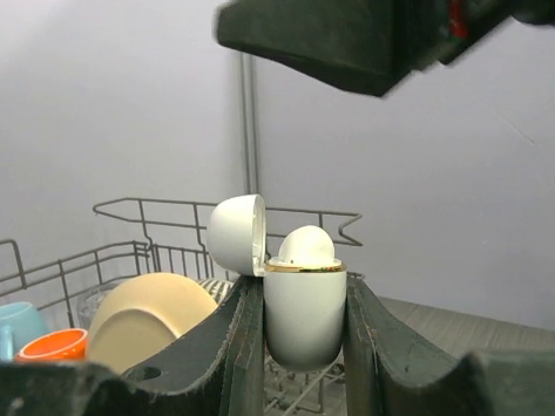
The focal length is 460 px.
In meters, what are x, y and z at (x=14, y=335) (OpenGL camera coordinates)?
(-0.299, -0.146, -0.541)

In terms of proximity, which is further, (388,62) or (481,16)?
(388,62)

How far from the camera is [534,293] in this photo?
2.507ft

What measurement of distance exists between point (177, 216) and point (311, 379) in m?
0.435

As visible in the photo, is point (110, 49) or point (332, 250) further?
point (110, 49)

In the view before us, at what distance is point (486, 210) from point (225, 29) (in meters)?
0.728

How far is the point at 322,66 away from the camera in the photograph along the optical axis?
19.5 cm

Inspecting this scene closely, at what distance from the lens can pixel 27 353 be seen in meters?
0.501

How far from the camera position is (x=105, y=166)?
0.790 m

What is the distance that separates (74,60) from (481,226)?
72.5 cm

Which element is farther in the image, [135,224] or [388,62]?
[135,224]

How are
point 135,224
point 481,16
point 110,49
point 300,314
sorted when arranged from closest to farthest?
point 300,314 → point 481,16 → point 110,49 → point 135,224

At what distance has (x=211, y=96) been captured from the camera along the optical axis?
97.4cm

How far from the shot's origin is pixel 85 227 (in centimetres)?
76.7

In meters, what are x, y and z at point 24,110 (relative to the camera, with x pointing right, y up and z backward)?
(-0.356, 0.136, -0.682)

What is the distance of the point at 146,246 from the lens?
0.799 metres

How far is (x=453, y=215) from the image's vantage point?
0.827 metres

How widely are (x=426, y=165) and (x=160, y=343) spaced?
61.7cm

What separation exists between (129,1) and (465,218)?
0.691m

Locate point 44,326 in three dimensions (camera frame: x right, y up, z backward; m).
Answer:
(-0.287, -0.147, -0.583)

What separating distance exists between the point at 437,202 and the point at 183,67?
545 millimetres

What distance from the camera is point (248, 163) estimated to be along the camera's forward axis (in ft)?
3.517

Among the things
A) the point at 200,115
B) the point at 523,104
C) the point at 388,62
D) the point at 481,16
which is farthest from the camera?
the point at 200,115
